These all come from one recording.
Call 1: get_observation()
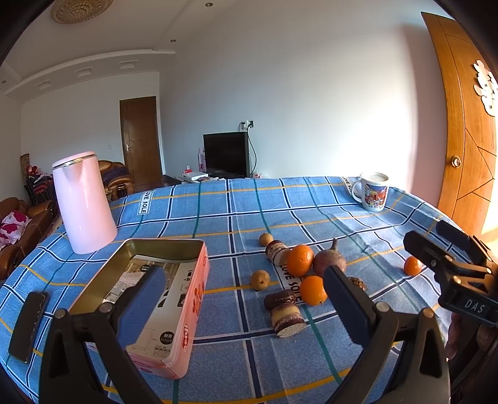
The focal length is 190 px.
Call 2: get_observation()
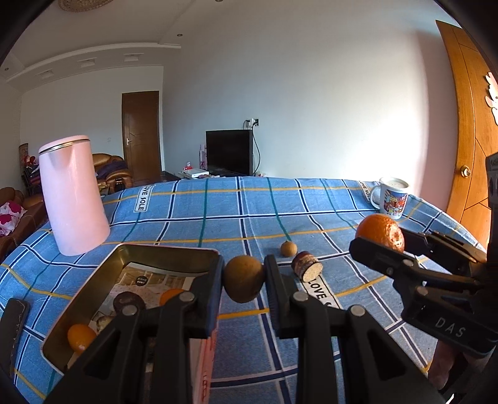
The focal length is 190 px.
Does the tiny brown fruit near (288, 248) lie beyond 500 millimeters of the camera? No.
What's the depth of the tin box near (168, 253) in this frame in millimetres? 228
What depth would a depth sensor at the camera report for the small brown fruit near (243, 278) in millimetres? 100
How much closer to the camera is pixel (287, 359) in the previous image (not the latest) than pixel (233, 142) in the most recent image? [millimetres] 1600
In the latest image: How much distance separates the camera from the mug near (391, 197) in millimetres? 381
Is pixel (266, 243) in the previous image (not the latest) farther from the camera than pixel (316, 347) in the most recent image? Yes.
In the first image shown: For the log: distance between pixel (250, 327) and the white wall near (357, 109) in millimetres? 1325
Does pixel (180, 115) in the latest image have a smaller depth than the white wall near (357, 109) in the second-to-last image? No.
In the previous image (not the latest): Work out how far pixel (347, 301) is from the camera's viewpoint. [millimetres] 72
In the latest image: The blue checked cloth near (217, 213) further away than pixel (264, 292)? Yes.
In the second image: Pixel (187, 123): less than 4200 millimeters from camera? Yes.
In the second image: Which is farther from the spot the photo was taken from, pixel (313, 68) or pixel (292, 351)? pixel (313, 68)
